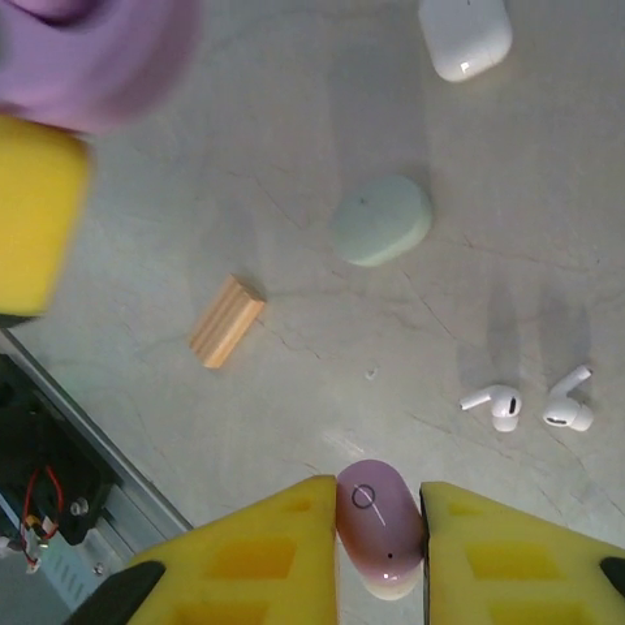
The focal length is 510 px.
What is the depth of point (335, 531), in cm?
7.7
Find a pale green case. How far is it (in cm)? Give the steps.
Location: (382, 222)
Edges: (333, 243), (428, 196)
Apparent size = √((428 - 333)² + (243 - 196)²) = 106 px
Physical size ≈ 5.8 cm
Distance = focal length · physical size / apparent size = 510 · 5.8 / 106 = 27.9 cm
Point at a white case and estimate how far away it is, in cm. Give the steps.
Location: (466, 34)
Edges: (426, 41), (511, 41)
Apparent size = 511 - 426 = 85 px
Physical size ≈ 4.6 cm
Distance = focal length · physical size / apparent size = 510 · 4.6 / 85 = 27.6 cm
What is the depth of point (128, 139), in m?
0.423
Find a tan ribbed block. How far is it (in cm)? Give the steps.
Location: (225, 322)
Edges: (201, 361), (252, 284)
Apparent size = √((252 - 201)² + (361 - 284)²) = 92 px
Physical size ≈ 6.3 cm
Distance = focal length · physical size / apparent size = 510 · 6.3 / 92 = 34.9 cm
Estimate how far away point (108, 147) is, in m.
0.435
